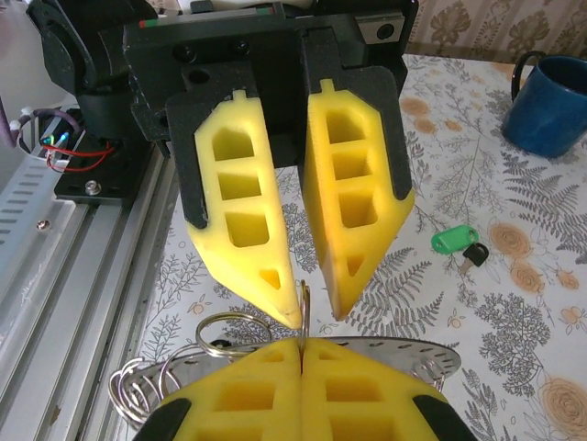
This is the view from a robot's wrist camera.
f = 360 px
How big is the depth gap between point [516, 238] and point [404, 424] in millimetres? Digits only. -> 289
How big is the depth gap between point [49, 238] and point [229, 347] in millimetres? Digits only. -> 50
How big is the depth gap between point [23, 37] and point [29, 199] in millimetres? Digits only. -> 155
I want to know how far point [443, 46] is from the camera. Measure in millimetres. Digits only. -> 634
